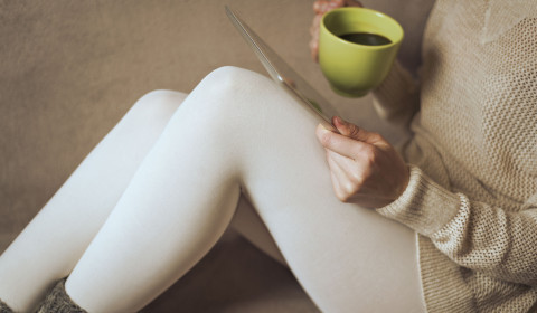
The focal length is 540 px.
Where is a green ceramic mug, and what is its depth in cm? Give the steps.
Location: (354, 56)
Opposite edges: (344, 95), (369, 9)
Apparent span = sqrt((369 - 344)**2 + (95 - 9)**2) = 90 px
Real span ~ 10.6 cm
Distance from the camera = focal length * real span / apparent span = 540 * 10.6 / 90 = 63.6 cm
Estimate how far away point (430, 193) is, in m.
0.586
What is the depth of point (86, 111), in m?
0.899
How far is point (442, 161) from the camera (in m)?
0.720
